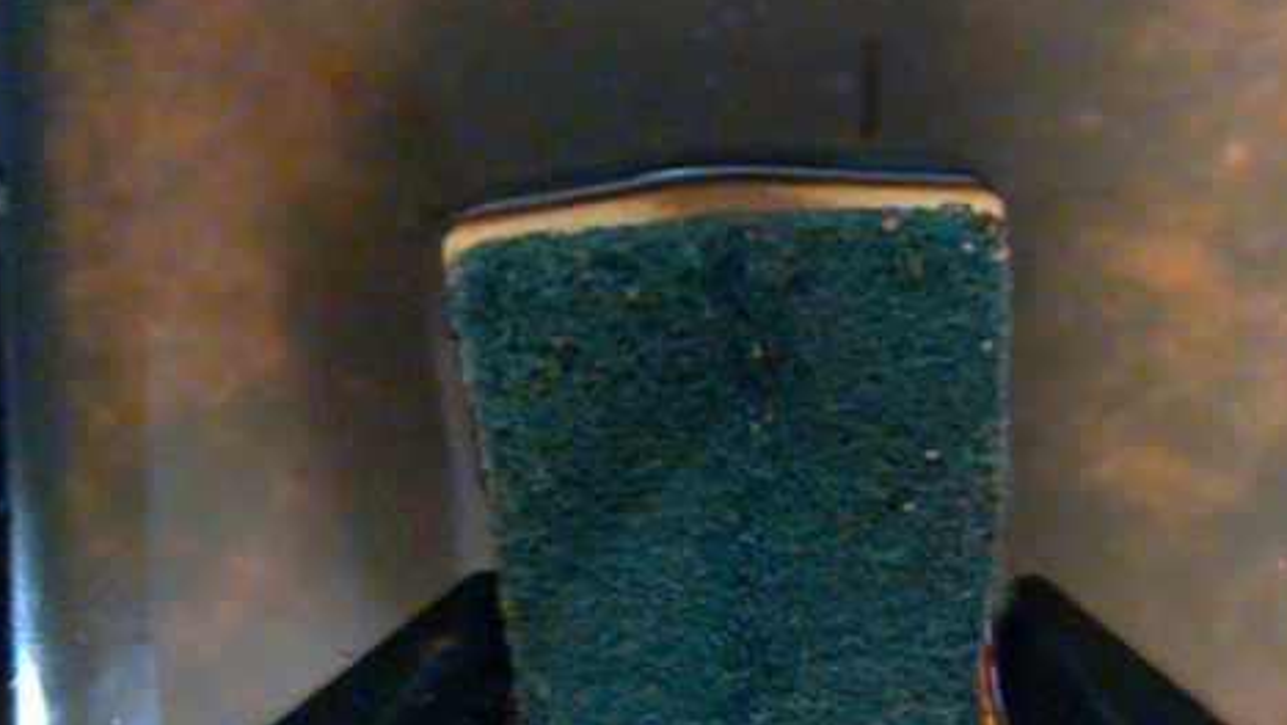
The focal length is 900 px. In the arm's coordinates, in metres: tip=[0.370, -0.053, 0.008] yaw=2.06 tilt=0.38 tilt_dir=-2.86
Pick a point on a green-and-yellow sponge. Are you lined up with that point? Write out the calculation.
Green-and-yellow sponge: pixel (737, 494)
Spot straight below the gripper: (747, 621)
Offset right in the image ≈ -0.003 m
Offset up in the image ≈ 0.018 m
Image right, in the arm's axes = (cos(yaw), sin(yaw)) = (cos(2.06), sin(2.06)) = (-0.470, 0.883)
Image up, in the arm's axes = (-sin(yaw), cos(yaw)) = (-0.883, -0.470)
Move = offset right · image right + offset up · image up = -0.003 · (-0.470, 0.883) + 0.018 · (-0.883, -0.470) = (-0.014, -0.011) m
New position = tip + move = (0.370, -0.053) + (-0.014, -0.011) = (0.356, -0.064) m
Distance to move = √((-0.014)² + (-0.011)²) = 0.018 m
Lined up (within 0.02 m)? 0.018 < 0.02, so yes
